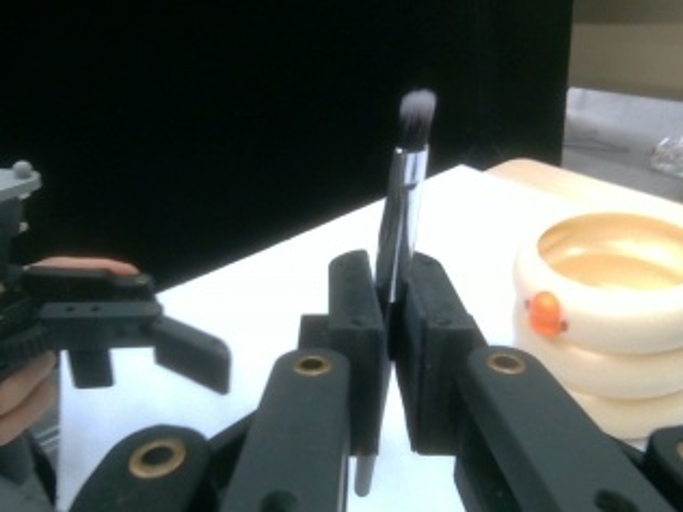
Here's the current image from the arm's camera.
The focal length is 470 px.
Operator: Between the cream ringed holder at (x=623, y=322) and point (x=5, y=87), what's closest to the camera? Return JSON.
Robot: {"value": "cream ringed holder at (x=623, y=322)"}
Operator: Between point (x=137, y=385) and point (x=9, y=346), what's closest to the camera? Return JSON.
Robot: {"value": "point (x=9, y=346)"}
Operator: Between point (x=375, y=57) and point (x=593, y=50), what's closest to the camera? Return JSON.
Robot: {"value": "point (x=375, y=57)"}
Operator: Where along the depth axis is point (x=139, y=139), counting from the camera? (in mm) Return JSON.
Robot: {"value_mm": 945}
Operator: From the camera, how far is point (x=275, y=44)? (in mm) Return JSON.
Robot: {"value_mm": 1046}
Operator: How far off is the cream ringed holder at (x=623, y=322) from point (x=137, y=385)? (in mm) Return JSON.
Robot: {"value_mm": 344}
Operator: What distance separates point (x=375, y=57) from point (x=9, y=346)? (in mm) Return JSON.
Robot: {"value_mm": 1171}
